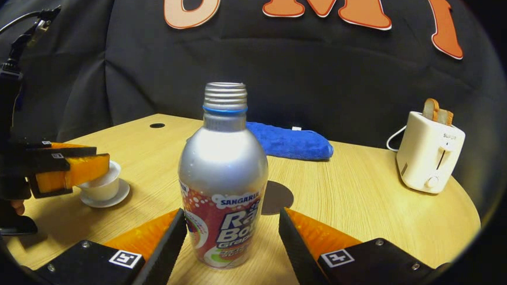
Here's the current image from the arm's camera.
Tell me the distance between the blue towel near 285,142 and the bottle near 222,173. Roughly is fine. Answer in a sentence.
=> They're about 32 centimetres apart.
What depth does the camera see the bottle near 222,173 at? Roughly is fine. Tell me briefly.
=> Somewhere near 9 centimetres.
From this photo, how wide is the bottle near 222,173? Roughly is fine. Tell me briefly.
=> Approximately 5 centimetres.
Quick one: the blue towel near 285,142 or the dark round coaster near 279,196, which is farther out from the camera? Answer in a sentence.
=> The blue towel is farther.
